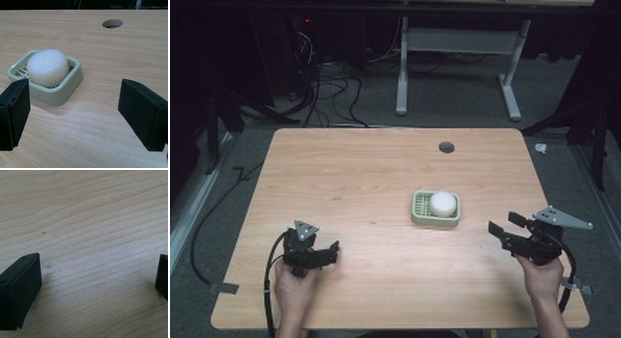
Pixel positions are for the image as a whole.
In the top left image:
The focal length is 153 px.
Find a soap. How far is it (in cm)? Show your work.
Position in the image: (47, 68)
Edge pixels: (26, 68), (68, 68)
Size in pixels = 68 - 26 = 42 px
True size: about 6.6 cm
Distance from the camera = focal length * true size / size in pixels = 153 * 6.6 / 42 = 24.0 cm
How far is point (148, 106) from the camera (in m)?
0.075
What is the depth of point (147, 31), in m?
0.331
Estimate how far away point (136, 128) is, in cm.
8.5
